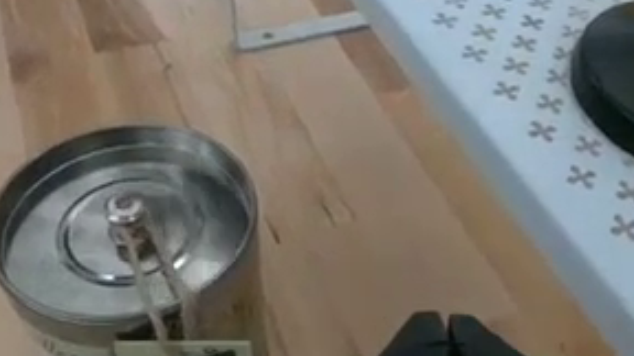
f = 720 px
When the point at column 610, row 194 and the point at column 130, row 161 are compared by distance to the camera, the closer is the point at column 610, row 194.
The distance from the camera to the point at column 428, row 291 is thirty centimetres.
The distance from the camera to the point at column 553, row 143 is sixteen centimetres.
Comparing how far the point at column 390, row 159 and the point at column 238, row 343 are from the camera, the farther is the point at column 390, row 159.
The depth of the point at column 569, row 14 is twenty centimetres.
